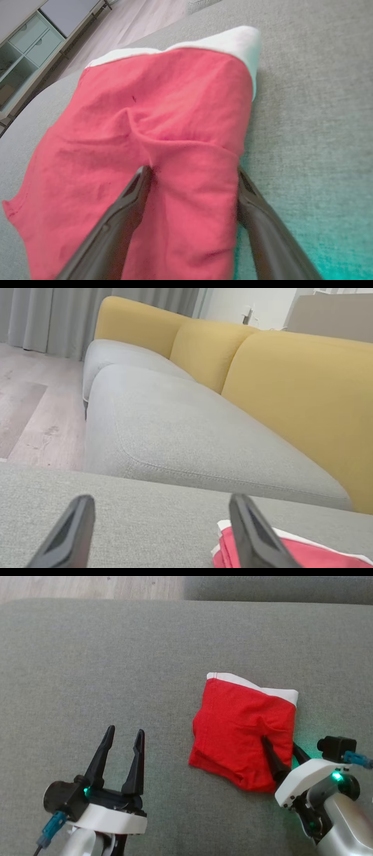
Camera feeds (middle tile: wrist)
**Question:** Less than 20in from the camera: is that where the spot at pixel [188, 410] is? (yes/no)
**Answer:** No

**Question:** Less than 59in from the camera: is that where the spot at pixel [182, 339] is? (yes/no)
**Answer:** No

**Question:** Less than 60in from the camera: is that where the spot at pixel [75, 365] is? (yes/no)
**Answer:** No

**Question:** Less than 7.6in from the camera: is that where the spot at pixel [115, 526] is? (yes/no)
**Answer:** No

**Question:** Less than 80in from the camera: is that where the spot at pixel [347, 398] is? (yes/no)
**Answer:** Yes

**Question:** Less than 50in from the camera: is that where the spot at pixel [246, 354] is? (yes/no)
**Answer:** No

